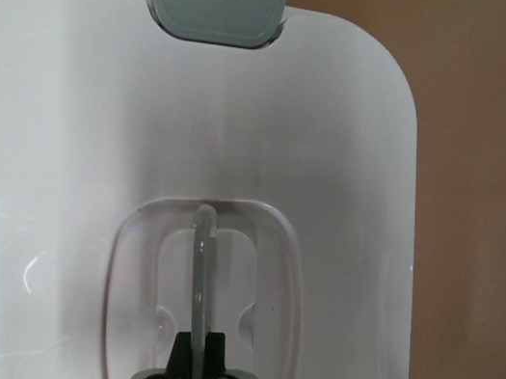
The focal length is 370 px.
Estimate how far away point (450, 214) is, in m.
0.392
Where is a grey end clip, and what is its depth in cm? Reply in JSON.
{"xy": [221, 12], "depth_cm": 19.3}
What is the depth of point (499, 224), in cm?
40.8
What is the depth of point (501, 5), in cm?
40.4
